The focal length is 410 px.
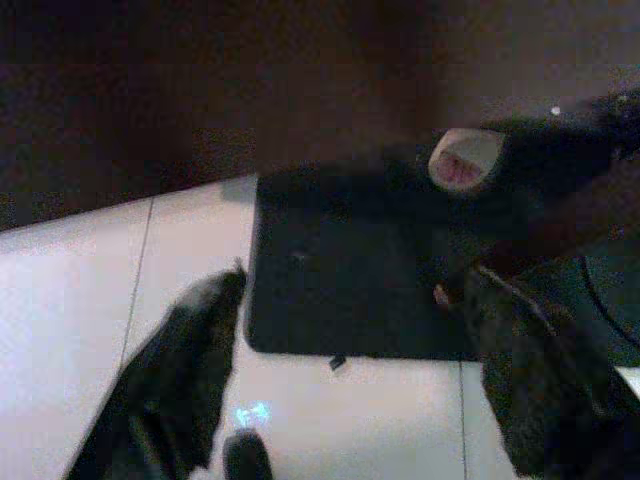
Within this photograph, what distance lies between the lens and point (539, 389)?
76 millimetres

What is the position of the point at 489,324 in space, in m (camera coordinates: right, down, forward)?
(0.038, 0.020, 0.091)

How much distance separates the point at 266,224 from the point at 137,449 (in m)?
0.64

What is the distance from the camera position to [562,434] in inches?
2.77

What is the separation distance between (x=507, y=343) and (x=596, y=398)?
0.02 m

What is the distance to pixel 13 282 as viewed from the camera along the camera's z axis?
656 mm

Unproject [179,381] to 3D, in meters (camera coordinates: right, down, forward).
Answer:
(-0.025, 0.026, 0.072)

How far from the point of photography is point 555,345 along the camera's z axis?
78mm

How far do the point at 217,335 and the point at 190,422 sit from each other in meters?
0.02

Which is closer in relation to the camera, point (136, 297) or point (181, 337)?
point (181, 337)

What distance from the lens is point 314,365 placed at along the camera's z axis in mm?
642

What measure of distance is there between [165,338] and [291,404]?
0.59m

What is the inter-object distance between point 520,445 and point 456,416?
0.64 metres

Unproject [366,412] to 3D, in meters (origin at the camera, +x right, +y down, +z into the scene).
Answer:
(0.072, 0.274, 0.626)

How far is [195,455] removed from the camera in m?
0.08

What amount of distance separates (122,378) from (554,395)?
79 millimetres

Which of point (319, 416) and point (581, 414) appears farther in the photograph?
point (319, 416)

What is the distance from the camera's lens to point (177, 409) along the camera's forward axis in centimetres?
7.0

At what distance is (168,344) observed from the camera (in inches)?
3.05

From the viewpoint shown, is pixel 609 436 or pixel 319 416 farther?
pixel 319 416

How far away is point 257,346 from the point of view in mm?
628
